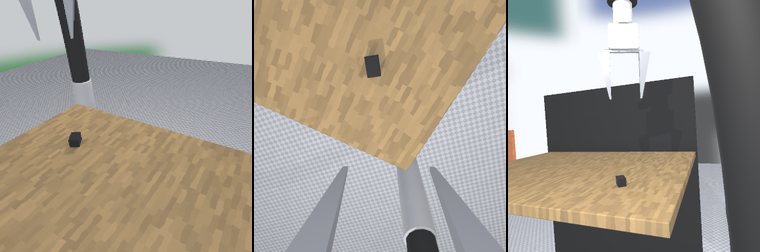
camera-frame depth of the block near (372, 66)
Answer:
approx. 38 cm
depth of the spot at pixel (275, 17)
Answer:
approx. 38 cm
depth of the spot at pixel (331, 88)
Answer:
approx. 43 cm
